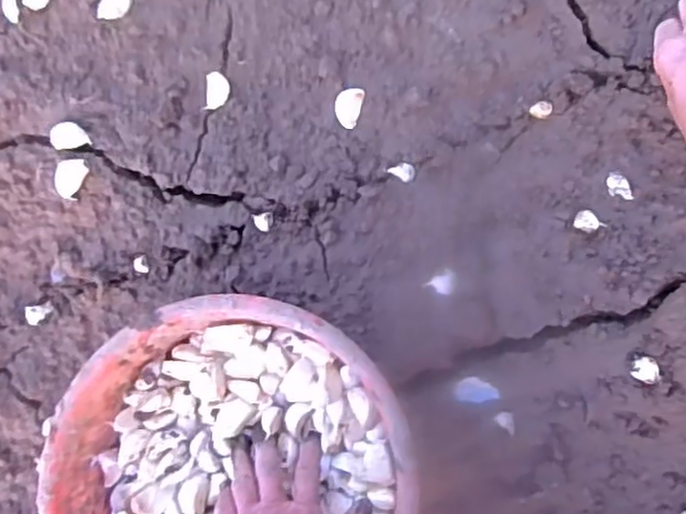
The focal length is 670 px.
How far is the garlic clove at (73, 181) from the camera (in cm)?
60.4
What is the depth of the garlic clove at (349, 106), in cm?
58.0
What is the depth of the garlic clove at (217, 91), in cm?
59.3
